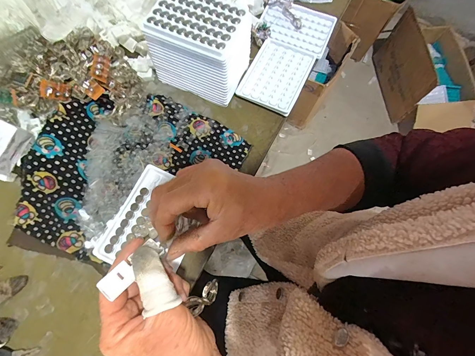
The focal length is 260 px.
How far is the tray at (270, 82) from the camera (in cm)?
43.6
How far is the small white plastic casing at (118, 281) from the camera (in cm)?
21.6
